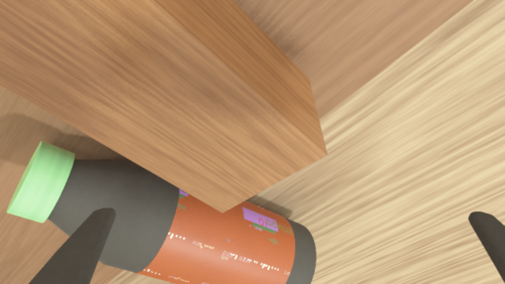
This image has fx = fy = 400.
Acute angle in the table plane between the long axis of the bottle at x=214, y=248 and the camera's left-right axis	38°
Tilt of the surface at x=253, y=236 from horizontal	73°
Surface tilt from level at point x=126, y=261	2°
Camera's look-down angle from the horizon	44°
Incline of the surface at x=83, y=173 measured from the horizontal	89°
